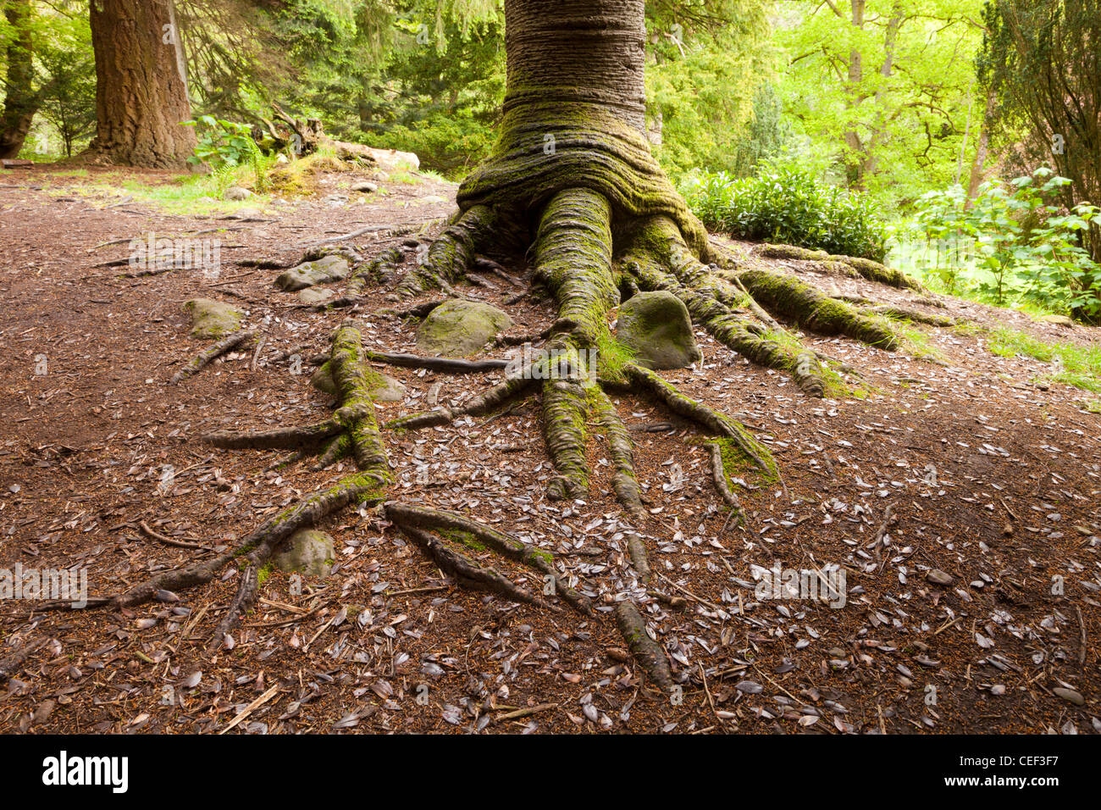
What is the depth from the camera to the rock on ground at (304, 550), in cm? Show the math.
Opposite edges: (273, 557), (335, 557)
True size across the line of sight ≈ 29.0 cm
Apparent size = 335 - 273 = 62 px
Focal length ≈ 580 px
Distance from the camera = focal length · true size / apparent size = 580 · 29.0 / 62 = 271.3 cm
